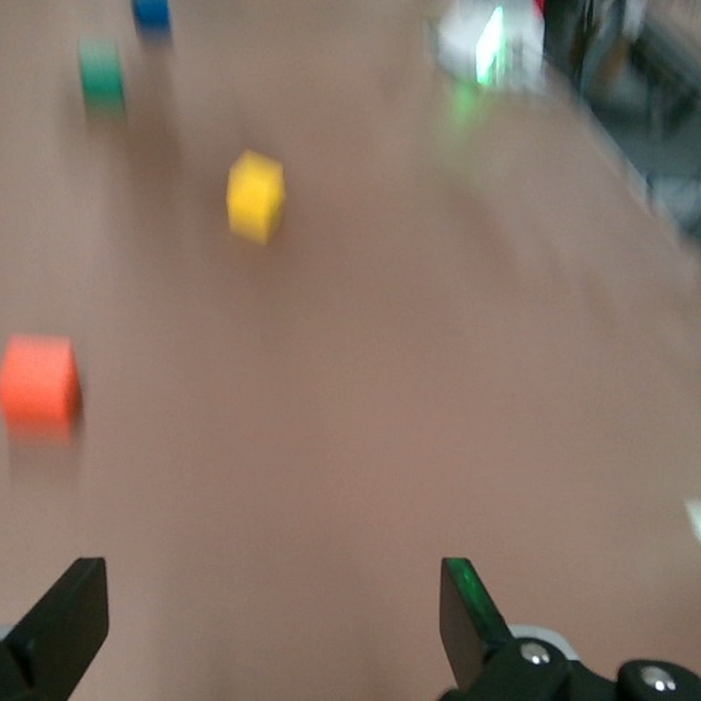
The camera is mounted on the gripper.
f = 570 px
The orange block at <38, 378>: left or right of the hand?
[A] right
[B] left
B
